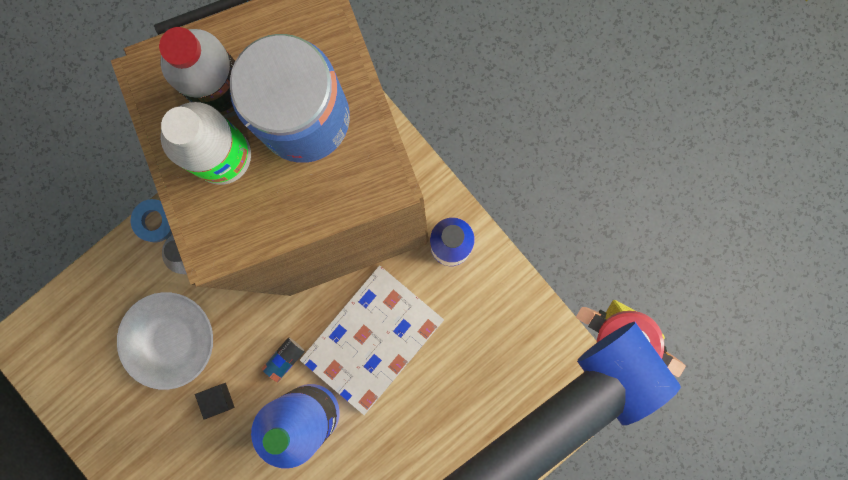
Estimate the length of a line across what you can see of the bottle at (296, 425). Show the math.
Actual size ≈ 8.3 cm
Opposite edges: (272, 401), (318, 448)
Apparent size = √((318 − 272)² + (448 − 401)²) = 66 px
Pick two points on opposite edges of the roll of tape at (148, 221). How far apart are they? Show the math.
Actual size ≈ 6.3 cm
Opposite edges: (142, 202), (155, 241)
Apparent size = √((155 − 142)² + (241 − 202)²) = 41 px
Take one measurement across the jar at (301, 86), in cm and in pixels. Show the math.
Actual size ≈ 8.5 cm
Opposite edges: (254, 134), (328, 60)
Apparent size = √((328 − 254)² + (134 − 60)²) = 105 px
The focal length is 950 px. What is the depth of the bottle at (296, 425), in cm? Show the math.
Depth = focal length × actual size / apparent size = 950 × 8.3 / 66 = 119.5 cm
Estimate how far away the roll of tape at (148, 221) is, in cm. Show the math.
Depth = focal length × actual size / apparent size = 950 × 6.3 / 41 = 146.0 cm
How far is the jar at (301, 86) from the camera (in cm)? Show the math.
Depth = focal length × actual size / apparent size = 950 × 8.5 / 105 = 76.9 cm
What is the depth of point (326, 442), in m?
1.424
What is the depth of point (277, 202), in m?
0.883
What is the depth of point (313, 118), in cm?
75.0
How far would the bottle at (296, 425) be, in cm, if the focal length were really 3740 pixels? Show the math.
Depth = focal length × actual size / apparent size = 3740 × 8.3 / 66 = 470.3 cm
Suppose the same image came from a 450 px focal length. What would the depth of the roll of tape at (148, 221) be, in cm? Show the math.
Depth = focal length × actual size / apparent size = 450 × 6.3 / 41 = 69.1 cm
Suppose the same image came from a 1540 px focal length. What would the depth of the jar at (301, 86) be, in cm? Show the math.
Depth = focal length × actual size / apparent size = 1540 × 8.5 / 105 = 124.7 cm
